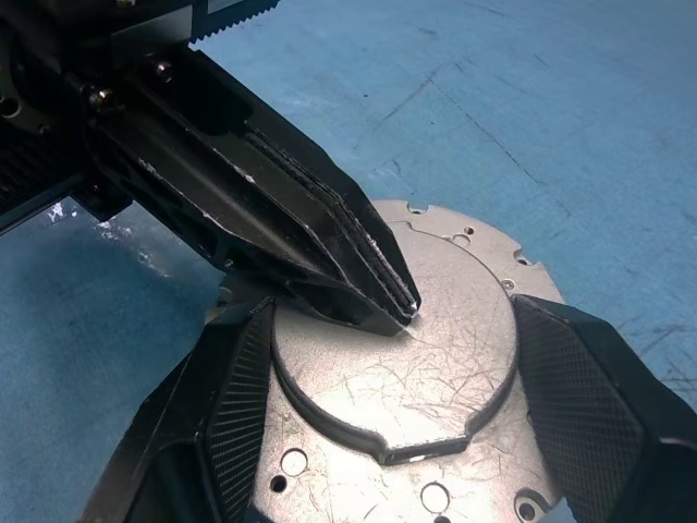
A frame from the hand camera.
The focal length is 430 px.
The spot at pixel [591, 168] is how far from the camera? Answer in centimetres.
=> 21.0 cm
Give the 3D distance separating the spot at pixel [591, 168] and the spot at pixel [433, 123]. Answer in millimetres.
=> 81 mm
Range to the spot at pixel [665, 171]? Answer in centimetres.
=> 21.6 cm
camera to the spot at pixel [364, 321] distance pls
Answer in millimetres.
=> 92 mm
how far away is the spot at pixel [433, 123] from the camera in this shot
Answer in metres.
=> 0.222 m
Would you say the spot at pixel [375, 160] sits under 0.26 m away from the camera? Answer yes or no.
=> yes
